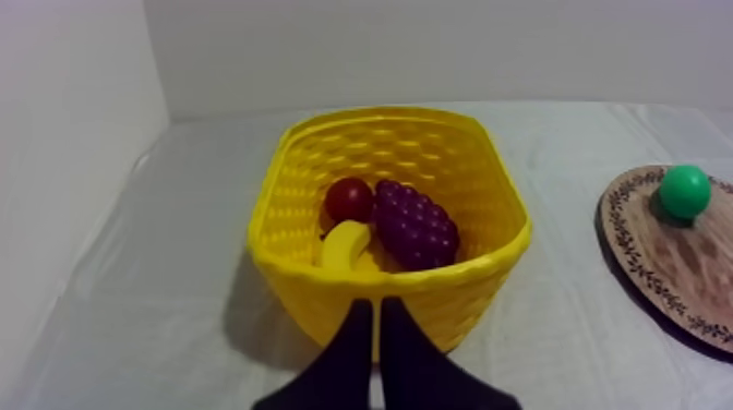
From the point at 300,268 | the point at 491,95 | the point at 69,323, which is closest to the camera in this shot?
the point at 300,268

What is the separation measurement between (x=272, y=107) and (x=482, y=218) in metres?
0.477

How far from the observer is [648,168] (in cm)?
47.6

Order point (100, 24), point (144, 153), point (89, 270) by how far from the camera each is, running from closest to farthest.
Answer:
point (89, 270) → point (100, 24) → point (144, 153)

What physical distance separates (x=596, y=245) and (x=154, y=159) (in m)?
0.630

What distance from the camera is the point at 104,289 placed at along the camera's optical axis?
0.390 m

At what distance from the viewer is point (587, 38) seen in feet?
2.074

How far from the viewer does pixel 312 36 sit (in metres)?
0.643

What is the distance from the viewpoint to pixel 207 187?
533mm

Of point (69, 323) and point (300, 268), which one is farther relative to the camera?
point (69, 323)

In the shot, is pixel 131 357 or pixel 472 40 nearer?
pixel 131 357

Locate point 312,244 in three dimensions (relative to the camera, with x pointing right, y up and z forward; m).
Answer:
(-0.051, -0.034, 0.405)

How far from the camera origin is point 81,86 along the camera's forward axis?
43.7 centimetres

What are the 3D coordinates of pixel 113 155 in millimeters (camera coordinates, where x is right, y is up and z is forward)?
(-362, 78, 526)

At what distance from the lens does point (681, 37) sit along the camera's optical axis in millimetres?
609

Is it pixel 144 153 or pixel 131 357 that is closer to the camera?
pixel 131 357

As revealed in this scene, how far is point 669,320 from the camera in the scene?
30.2 cm

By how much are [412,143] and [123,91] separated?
450 mm

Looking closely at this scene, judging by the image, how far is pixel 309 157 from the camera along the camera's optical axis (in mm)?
414

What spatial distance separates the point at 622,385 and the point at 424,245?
0.676 feet

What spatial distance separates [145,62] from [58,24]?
24.4 centimetres

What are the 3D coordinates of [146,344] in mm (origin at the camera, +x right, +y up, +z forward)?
(-199, -122, 332)

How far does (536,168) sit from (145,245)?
1.607 ft
